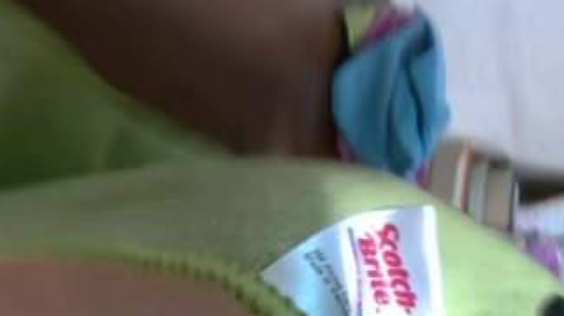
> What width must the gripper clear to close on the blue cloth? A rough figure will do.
12 cm
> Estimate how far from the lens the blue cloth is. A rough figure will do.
55 cm
